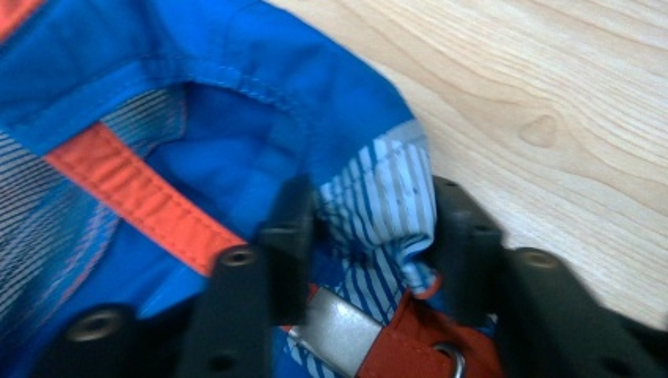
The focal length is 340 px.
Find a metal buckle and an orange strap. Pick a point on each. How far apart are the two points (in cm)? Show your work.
Metal buckle: pixel (339, 331), depth ≈ 8.4 cm
Orange strap: pixel (131, 196), depth ≈ 8.6 cm
Difference in the image plane ≈ 6.2 cm
Depth difference = 8.6 − 8.4 = 0.2 cm
Straight-line distance = √(difference in the image plane² + depth difference²) = √(6.2² + 0.2²) = 6.2 cm
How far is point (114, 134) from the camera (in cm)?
8.8
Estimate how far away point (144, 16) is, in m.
0.089
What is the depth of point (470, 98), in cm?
12.6
